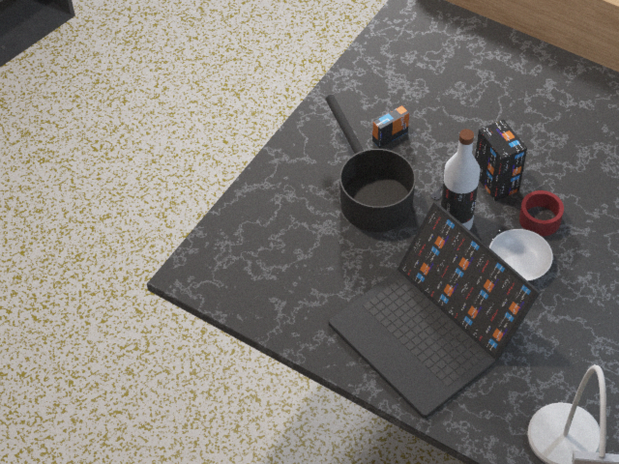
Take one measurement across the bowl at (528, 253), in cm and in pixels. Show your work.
True size ≈ 13.1 cm
Opposite edges: (503, 232), (547, 270)
Size in the image = √((547 − 503)² + (270 − 232)²) = 58 px
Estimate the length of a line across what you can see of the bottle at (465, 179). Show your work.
True size ≈ 7.2 cm
Opposite edges: (444, 176), (478, 181)
Size in the image = √((478 − 444)² + (181 − 176)²) = 34 px
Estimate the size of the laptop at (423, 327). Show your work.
True size ≈ 34.7 cm
Opposite edges: (381, 375), (493, 250)
Size in the image = √((493 − 381)² + (375 − 250)²) = 168 px
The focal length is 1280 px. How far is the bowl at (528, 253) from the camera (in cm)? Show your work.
Distance = focal length × true size ÷ size in the image = 1280 × 13.1 ÷ 58 = 289.1 cm
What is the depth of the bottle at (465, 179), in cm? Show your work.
Distance = focal length × true size ÷ size in the image = 1280 × 7.2 ÷ 34 = 271.1 cm
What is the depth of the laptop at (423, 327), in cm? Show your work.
Distance = focal length × true size ÷ size in the image = 1280 × 34.7 ÷ 168 = 264.4 cm
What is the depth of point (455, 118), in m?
3.104
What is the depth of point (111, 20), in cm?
461.1
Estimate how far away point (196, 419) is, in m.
3.647
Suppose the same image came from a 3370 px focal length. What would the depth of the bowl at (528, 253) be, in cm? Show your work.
Distance = focal length × true size ÷ size in the image = 3370 × 13.1 ÷ 58 = 761.2 cm
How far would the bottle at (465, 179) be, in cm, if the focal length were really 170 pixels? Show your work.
Distance = focal length × true size ÷ size in the image = 170 × 7.2 ÷ 34 = 36.0 cm
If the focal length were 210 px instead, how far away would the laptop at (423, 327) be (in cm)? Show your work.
Distance = focal length × true size ÷ size in the image = 210 × 34.7 ÷ 168 = 43.4 cm
